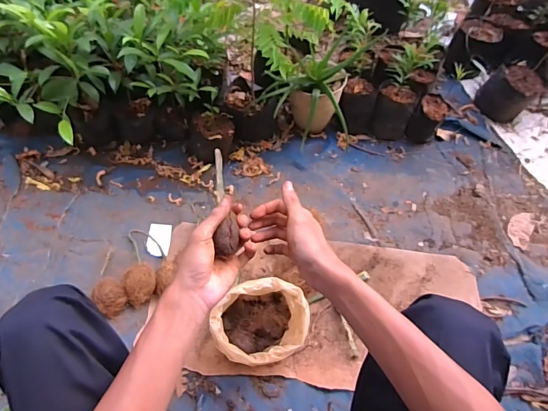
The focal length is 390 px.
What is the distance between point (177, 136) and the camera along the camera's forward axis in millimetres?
1246

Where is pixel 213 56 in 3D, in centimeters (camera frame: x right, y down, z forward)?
(-19.8, -48.2, 124.2)

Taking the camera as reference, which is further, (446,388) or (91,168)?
(91,168)

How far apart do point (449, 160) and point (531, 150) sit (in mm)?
310

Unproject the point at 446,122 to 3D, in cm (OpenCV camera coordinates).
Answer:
(57.3, -27.9, 135.5)

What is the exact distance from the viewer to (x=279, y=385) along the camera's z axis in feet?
2.777

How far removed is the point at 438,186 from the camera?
4.052ft

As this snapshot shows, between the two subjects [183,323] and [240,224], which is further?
[240,224]

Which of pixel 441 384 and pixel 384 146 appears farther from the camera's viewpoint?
pixel 384 146

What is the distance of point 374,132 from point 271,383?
2.751 feet

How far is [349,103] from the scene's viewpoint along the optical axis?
4.111ft

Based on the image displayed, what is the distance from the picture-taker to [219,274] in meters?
0.468

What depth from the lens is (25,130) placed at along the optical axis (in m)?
1.148

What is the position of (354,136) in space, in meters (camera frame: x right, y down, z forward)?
(0.260, -0.226, 1.302)

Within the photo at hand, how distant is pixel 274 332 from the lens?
83.2 centimetres

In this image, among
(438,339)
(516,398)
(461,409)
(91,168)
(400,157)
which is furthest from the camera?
(400,157)

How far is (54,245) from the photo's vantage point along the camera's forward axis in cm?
96.4

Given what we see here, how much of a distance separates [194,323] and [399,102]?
102.7cm

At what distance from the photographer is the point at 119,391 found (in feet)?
1.240

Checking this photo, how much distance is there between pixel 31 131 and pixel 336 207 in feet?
3.187

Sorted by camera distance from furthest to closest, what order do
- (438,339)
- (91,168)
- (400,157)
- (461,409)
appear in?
(400,157) > (91,168) > (438,339) > (461,409)

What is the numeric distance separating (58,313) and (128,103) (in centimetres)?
89.6
